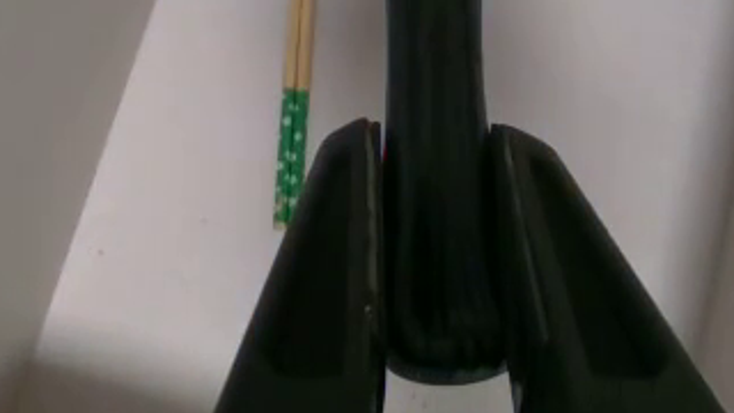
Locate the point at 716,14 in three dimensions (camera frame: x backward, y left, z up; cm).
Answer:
(-40.7, -19.3, 10.6)

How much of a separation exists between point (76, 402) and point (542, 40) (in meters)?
0.309

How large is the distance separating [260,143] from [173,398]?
0.450 ft

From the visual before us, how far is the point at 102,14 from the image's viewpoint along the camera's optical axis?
1.167 feet

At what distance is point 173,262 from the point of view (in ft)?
1.294

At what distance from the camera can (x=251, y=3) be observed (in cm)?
40.8

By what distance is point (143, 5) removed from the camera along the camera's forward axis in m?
0.394

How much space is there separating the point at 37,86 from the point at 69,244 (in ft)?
0.344

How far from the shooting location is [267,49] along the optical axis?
0.405 m

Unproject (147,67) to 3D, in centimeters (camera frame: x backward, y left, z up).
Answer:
(-40.5, 11.8, 7.5)

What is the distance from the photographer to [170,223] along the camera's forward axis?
15.61 inches

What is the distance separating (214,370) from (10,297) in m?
0.103

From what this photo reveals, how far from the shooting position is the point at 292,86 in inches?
15.67

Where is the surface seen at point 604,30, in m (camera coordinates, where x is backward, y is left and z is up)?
(-0.408, -0.131, 0.097)

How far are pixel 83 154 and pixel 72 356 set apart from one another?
0.103 metres

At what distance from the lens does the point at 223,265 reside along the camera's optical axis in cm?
39.4

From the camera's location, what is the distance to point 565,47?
0.407 m

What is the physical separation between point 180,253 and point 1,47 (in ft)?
0.470
